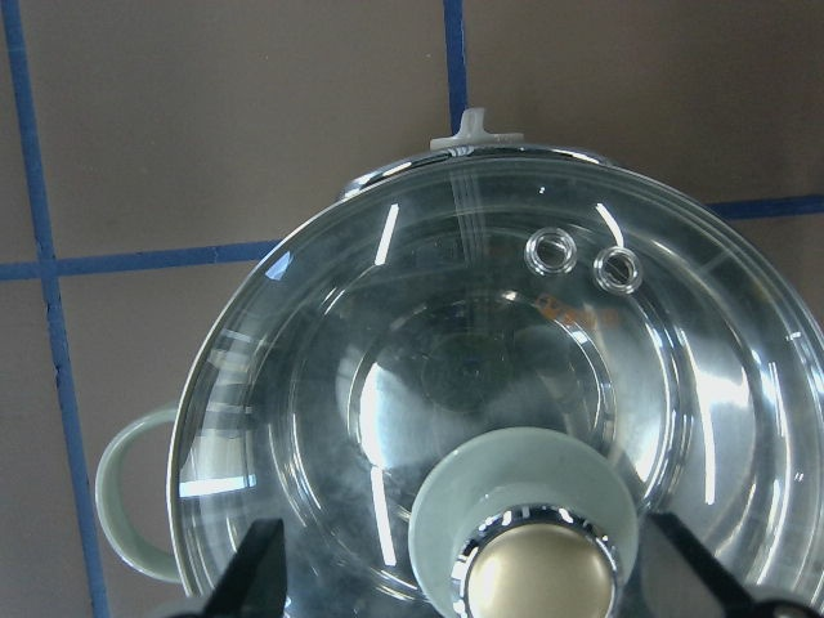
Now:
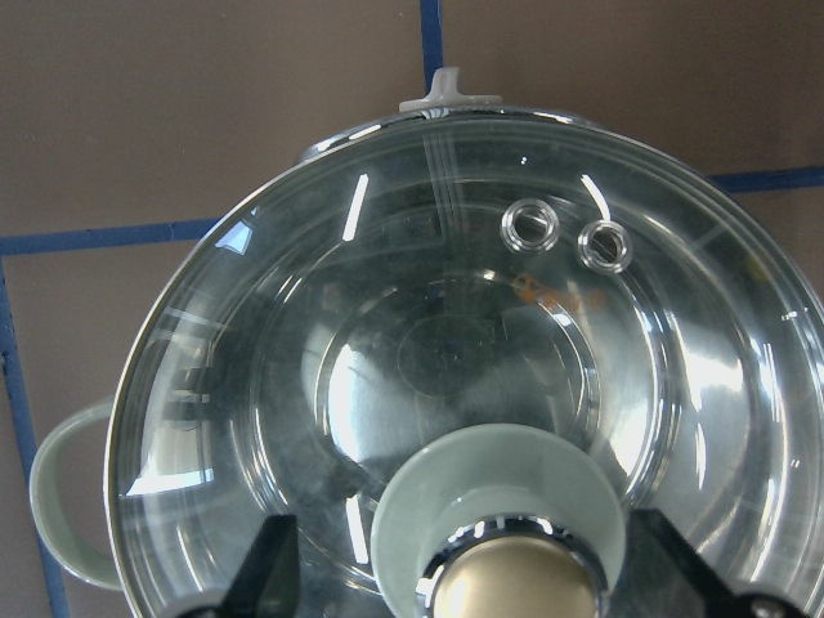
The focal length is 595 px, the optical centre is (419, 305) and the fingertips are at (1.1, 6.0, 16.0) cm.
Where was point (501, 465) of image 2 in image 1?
[526, 463]
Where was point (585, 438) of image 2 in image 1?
[602, 448]
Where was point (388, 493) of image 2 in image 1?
[423, 490]
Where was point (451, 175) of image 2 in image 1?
[475, 206]
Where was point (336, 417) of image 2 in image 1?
[366, 428]
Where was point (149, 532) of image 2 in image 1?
[204, 529]
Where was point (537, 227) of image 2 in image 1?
[557, 252]
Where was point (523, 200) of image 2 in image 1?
[544, 228]
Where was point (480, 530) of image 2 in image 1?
[508, 519]
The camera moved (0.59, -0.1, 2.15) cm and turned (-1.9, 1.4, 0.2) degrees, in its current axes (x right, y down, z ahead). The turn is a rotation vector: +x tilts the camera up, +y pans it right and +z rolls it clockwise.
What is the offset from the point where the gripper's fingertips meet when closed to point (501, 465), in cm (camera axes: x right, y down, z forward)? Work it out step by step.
In image 1: (526, 463)
Lens distortion: small
With the camera's turn undone = (526, 463) rotated by (1.9, -1.4, -0.2) degrees = (511, 441)
Disparity in y = 441 - 465 = -24 px
Pixels from centre = 441 - 305 = 136 px
Depth = (focal length * move down - pixels from centre * move ahead) / disparity = (595 * (-0.1) - 136 * 2.15) / (-24) = (-59.5 - 292.4) / (-24) = -351.9 / (-24) = 14.7 cm
Right of the camera = (x - centre x) * depth / focal length = (501 - 419) * 14.7 / 595 = 2.0 cm
Down from the camera = (y - centre y) * depth / focal length = (465 - 305) * 14.7 / 595 = 4.0 cm
From the fingertips = (right, down, depth) - fingertips = (2.0, 4.0, 14.7) - (1.1, 6.0, 16.0) = (0.9, -2.0, -1.3) cm
Between the fingers? no
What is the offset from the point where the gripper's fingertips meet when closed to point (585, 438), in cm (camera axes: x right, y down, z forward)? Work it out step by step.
In image 1: (602, 448)
Lens distortion: small, but there's too little parallax to triangulate reliably
Depth: about 27.1 cm
Right of the camera = (x - centre x) * depth / focal length = (585 - 419) * 27.1 / 595 = 7.6 cm
Down from the camera = (y - centre y) * depth / focal length = (438 - 305) * 27.1 / 595 = 6.1 cm
From the fingertips = (right, down, depth) - fingertips = (7.6, 6.1, 27.1) - (1.1, 6.0, 16.0) = (6.5, 0.1, 11.1) cm
Between the fingers? no
